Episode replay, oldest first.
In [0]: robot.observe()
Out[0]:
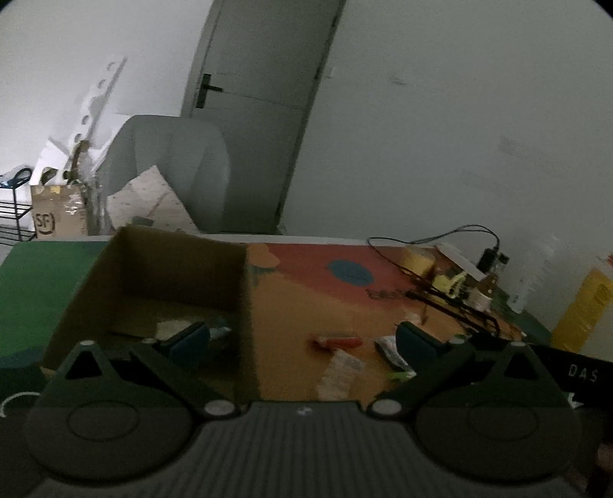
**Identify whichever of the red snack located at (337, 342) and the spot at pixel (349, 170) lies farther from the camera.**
The spot at pixel (349, 170)

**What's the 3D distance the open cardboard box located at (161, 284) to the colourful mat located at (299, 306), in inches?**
~7.8 in

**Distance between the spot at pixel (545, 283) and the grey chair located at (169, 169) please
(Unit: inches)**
~51.5 in

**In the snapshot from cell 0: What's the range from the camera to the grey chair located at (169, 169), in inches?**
~36.6 in

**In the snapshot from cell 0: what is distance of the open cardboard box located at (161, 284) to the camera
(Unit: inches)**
~12.4 in

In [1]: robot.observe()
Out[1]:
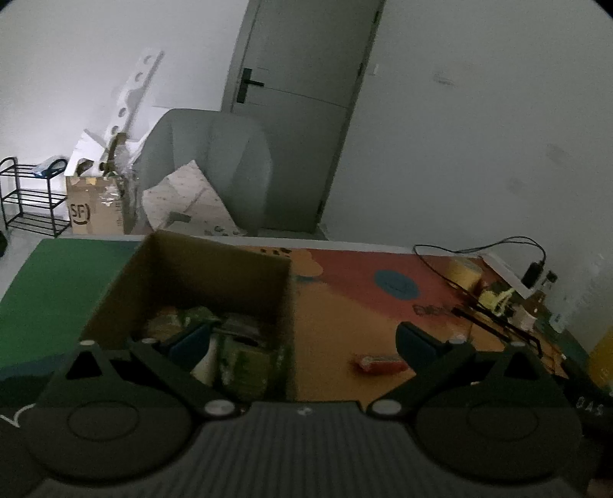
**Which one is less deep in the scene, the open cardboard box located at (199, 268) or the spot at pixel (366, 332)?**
The open cardboard box located at (199, 268)

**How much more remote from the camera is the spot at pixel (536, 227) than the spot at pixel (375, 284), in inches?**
~7.9 in

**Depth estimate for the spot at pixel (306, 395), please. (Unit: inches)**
~10.6 in

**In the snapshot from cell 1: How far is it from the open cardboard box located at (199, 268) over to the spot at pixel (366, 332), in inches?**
~9.2 in

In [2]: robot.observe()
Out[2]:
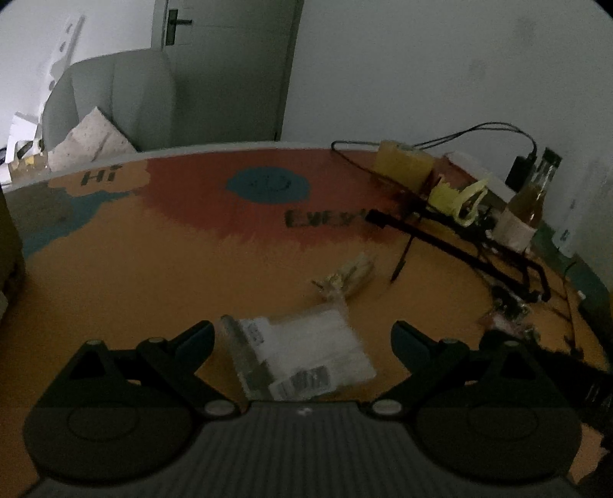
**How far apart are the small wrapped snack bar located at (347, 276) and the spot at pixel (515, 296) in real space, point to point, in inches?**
~7.2 in

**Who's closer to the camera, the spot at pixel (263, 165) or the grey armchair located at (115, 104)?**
The spot at pixel (263, 165)

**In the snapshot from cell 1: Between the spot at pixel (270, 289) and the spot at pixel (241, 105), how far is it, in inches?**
~65.3 in

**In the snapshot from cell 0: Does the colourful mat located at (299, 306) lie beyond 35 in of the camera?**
No

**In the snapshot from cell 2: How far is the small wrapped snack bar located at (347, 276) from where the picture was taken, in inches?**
~7.7 in

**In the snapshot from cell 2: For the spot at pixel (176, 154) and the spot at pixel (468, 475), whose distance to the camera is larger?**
The spot at pixel (176, 154)

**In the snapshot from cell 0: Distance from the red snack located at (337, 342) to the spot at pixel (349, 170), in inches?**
~51.5 in

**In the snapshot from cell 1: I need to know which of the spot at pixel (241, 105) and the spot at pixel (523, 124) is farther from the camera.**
The spot at pixel (241, 105)

